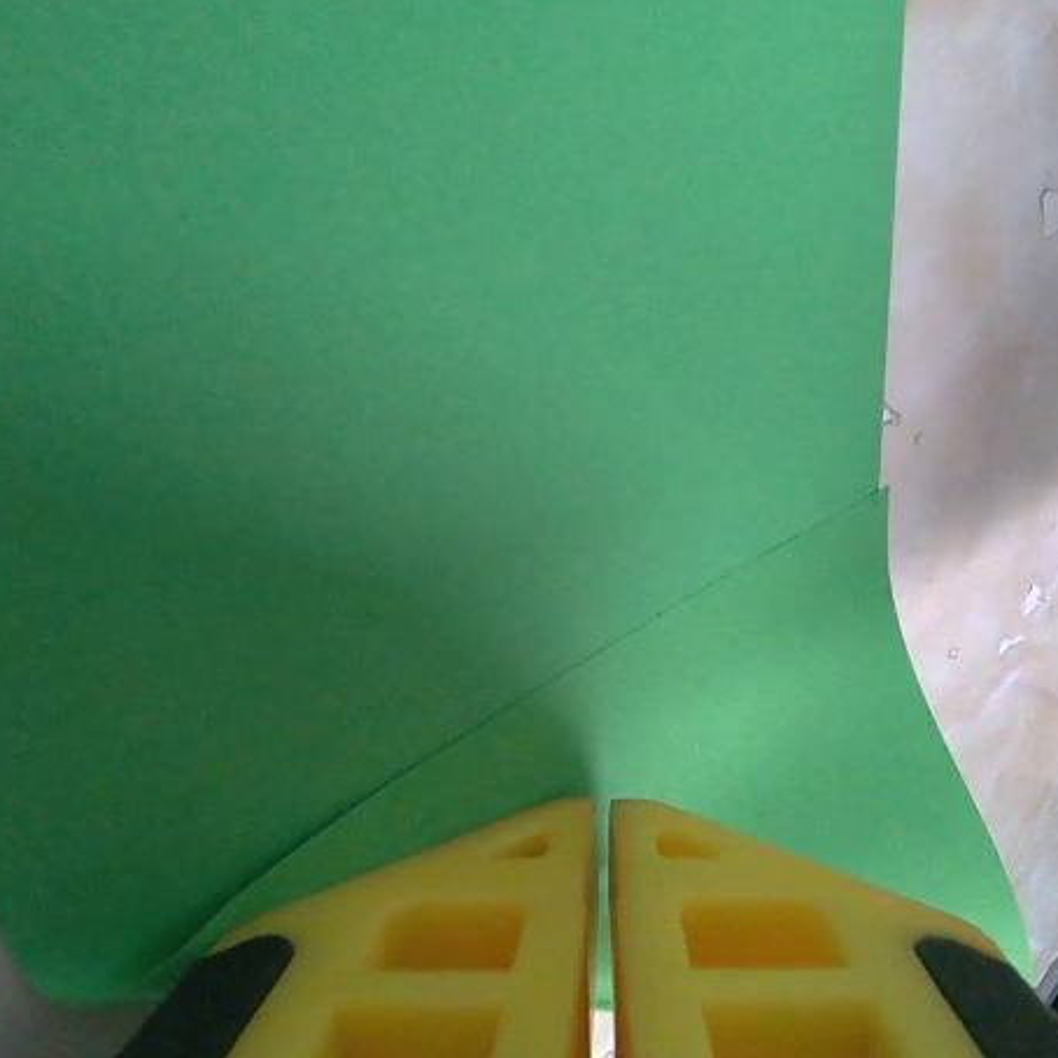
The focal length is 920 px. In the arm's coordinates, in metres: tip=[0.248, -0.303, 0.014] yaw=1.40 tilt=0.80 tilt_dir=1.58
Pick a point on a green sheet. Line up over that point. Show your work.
Green sheet: at (371, 336)
Going straight down, the gripper lands at: (586, 834)
Error right in the image ~ -0.021 m
Error up in the image ~ 0.053 m
Image right, in the arm's axes = (cos(yaw), sin(yaw)) = (cos(1.40), sin(1.40)) = (0.170, 0.985)
Image up, in the arm's axes = (-sin(yaw), cos(yaw)) = (-0.985, 0.170)
Move = error right * image right + error up * image up = -0.021 * (0.170, 0.985) + 0.053 * (-0.985, 0.170) = (-0.056, -0.012) m
New position = tip + move = (0.248, -0.303) + (-0.056, -0.012) = (0.192, -0.315) m
Distance to move = sqrt((-0.056)**2 + (-0.012)**2) = 0.057 m
Lined up already (within 0.02 m)? 0.057 >= 0.02, so no
